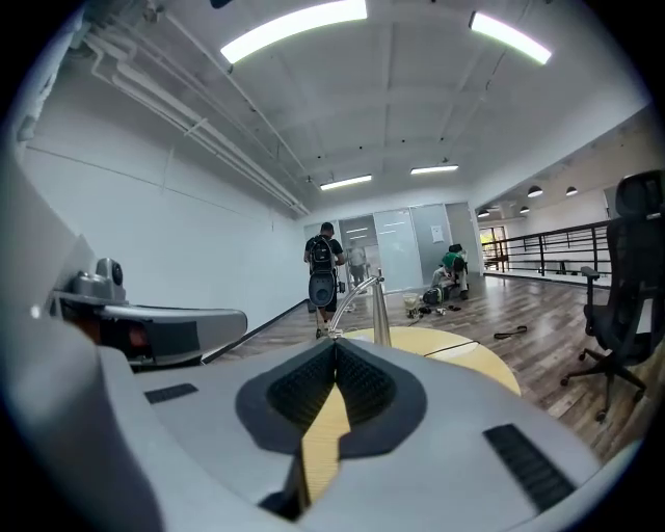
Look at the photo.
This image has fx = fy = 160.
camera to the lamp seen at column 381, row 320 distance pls About 0.33 meters from the camera.
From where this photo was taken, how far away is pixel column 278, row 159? Estimated at 3.33 meters.
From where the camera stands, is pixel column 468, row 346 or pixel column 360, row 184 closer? pixel column 468, row 346
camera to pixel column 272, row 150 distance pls The depth is 3.04 meters.
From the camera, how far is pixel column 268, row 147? I'd estimate 2.91 meters.
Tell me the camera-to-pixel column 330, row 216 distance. About 4.93 meters.
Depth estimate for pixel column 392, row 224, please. Around 4.52 meters.
